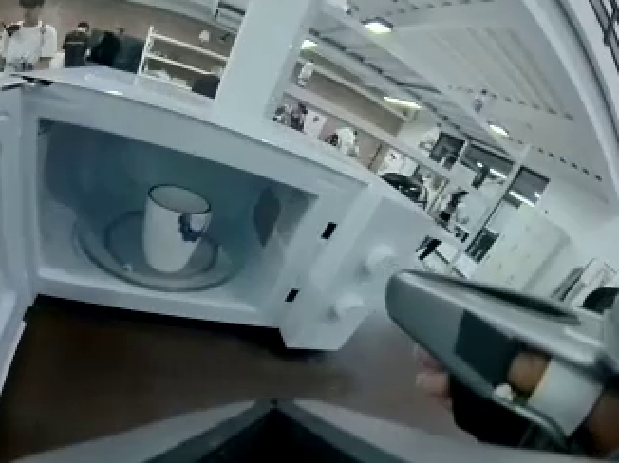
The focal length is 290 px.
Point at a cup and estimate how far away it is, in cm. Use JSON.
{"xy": [177, 215], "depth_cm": 29.1}
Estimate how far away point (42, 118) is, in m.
0.179
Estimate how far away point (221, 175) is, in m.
0.497
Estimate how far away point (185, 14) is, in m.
3.795
